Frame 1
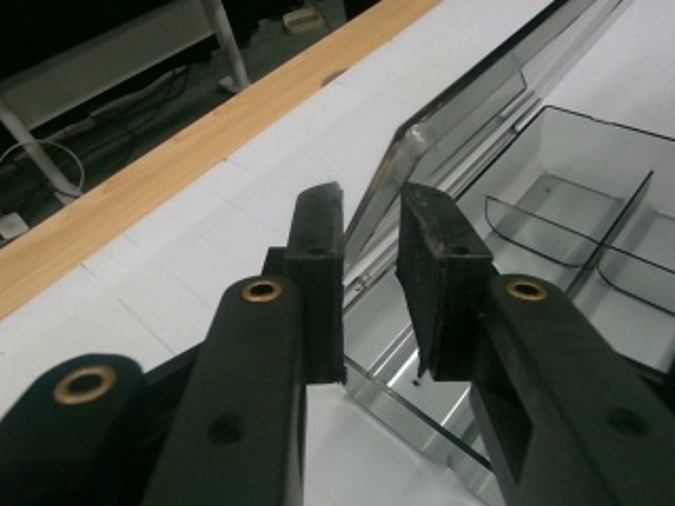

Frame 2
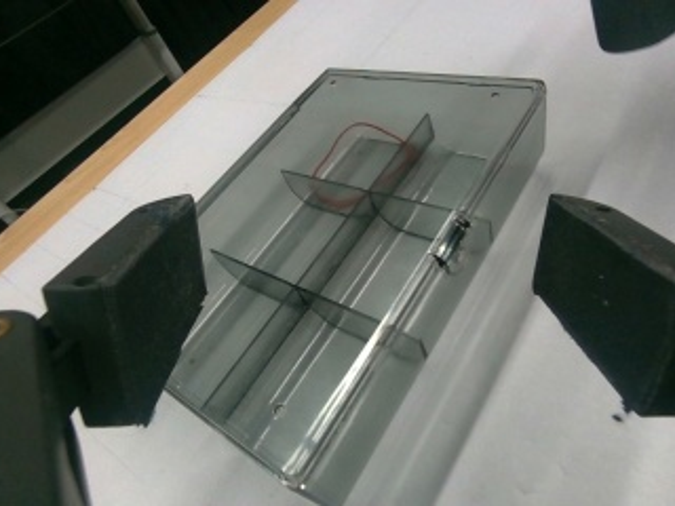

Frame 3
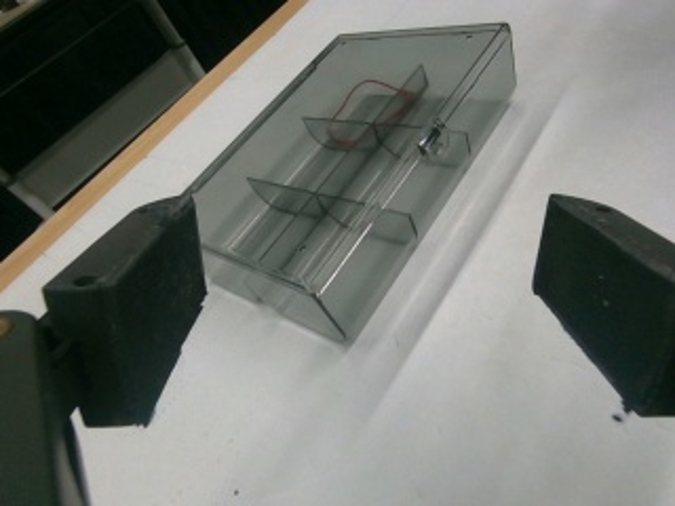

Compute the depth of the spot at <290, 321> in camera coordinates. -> 23.1 centimetres
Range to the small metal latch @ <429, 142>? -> 20.5 centimetres
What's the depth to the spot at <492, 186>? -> 23.7 centimetres
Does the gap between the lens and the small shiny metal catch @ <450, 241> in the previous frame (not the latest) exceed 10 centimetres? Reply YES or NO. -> YES
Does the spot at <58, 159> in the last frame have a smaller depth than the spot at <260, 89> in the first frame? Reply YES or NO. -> NO
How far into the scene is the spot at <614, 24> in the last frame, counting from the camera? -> 28.6 centimetres
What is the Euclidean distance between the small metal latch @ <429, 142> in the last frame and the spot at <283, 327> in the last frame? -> 11.3 centimetres
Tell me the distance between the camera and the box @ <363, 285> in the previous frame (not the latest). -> 21.3 centimetres
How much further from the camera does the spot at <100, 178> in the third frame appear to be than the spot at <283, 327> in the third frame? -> 25.2 centimetres
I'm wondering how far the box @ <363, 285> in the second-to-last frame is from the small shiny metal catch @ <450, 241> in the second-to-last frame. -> 6.6 centimetres
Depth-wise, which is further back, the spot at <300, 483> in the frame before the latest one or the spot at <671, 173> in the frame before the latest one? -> the spot at <671, 173> in the frame before the latest one
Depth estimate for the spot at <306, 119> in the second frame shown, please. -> 25.4 centimetres
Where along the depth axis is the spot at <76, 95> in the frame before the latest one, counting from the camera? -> 149.1 centimetres
